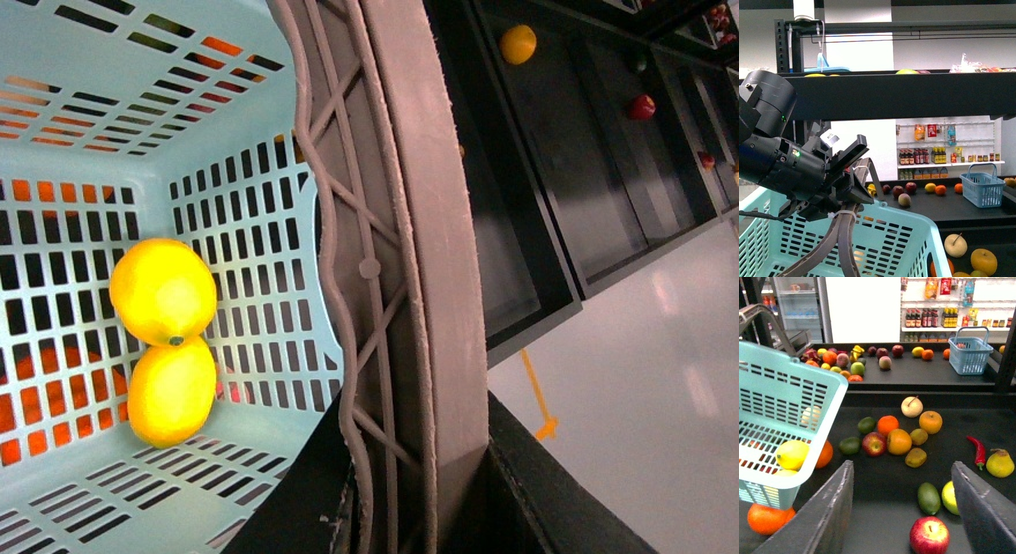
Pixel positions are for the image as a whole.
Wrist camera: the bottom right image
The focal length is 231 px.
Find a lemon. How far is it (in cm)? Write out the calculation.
Location: (1000, 462)
Endpoints: (1000, 448), (1000, 478)
Size in the image = 478 − 448 = 30 px
True size ≈ 8.6 cm
Distance from the camera = focal length × true size ÷ size in the image = 231 × 8.6 ÷ 30 = 66.2 cm
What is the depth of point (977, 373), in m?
1.48
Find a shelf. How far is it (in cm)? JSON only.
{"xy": [870, 508], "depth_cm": 59.2}
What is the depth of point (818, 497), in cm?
7.3
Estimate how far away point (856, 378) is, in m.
1.25
